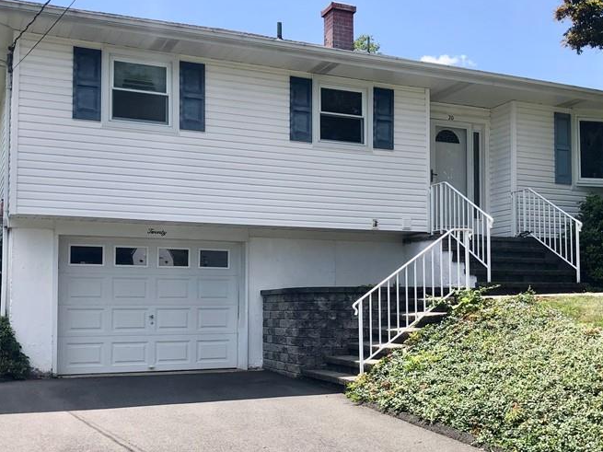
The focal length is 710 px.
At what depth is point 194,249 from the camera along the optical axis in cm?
1218

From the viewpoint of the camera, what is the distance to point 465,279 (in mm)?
10570

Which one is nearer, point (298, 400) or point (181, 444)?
point (181, 444)

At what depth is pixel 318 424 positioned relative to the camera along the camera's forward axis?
7.17m

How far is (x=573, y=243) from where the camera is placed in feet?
39.8

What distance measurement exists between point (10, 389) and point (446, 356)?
5.71 metres

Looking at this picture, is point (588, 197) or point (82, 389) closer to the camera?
point (82, 389)

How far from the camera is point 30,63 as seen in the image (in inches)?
407

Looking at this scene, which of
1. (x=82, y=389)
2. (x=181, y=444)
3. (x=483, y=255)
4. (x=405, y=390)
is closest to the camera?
(x=181, y=444)

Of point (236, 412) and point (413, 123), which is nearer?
point (236, 412)

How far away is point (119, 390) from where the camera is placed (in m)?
9.45

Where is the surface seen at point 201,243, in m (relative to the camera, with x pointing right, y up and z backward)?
(-1.71, -0.31, -12.19)

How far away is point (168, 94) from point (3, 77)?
127 inches

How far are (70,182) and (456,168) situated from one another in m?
7.47

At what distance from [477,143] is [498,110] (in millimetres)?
765

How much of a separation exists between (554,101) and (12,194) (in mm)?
9848

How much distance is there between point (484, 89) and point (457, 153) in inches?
63.1

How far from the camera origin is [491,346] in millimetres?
7964

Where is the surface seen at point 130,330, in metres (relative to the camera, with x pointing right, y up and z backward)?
(-2.79, -1.71, -11.60)

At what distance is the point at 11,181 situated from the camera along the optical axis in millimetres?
10148

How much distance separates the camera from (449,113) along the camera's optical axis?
1392 centimetres

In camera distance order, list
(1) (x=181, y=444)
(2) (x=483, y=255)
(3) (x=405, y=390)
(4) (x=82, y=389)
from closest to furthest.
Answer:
(1) (x=181, y=444)
(3) (x=405, y=390)
(4) (x=82, y=389)
(2) (x=483, y=255)

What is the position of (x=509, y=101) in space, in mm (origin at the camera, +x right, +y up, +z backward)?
(4020, 2392, -13633)
